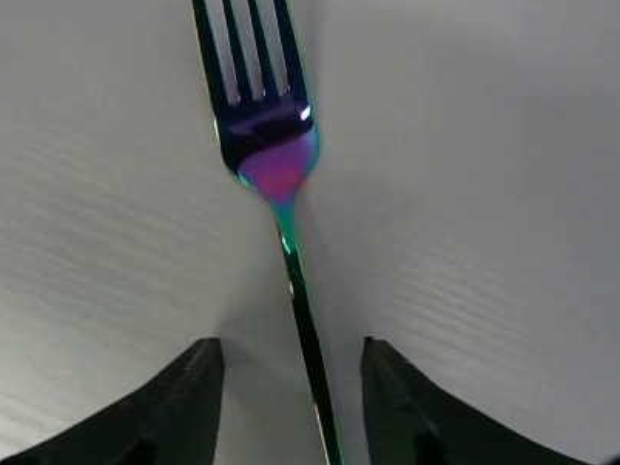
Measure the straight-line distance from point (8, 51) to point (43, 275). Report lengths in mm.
53
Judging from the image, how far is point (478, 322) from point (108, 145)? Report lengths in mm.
99
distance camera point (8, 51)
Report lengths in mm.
142
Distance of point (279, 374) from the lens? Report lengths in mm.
148
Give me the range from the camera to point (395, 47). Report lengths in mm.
145
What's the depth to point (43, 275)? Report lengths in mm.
145
